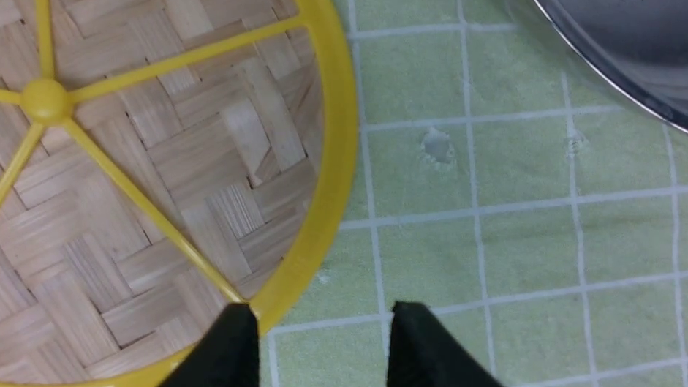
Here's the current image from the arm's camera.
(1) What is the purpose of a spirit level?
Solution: A spirit level is used to check whether a surface is exactly horizontal or vertical.
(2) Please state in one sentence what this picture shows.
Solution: The picture shows a yellow spoked ring over a woven surface, resting on a green tiled surface, with part of a shiny metal object at the upper right and two dark gripper tips at the bottom.
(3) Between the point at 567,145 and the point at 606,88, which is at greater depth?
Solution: point at 567,145
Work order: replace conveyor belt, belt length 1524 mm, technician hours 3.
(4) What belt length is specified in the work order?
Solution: The specified belt length is 1524 mm.
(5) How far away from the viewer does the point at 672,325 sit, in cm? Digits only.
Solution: 30.3
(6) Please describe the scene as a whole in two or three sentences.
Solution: The scene is a close view of a green surface divided by pale lines into squares. On the left is a woven, straw-coloured item with a yellow rim and yellow spokes meeting at a round hub, while a rounded metallic object is partly visible at the upper right. Two dark gripper tips extend into view from the bottom edge.
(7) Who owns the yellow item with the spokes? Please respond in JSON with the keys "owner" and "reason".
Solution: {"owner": null, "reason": "The photo does not show who owns the item."}
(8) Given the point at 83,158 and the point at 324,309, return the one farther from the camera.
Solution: point at 324,309
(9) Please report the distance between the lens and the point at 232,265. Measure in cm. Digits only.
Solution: 24.0
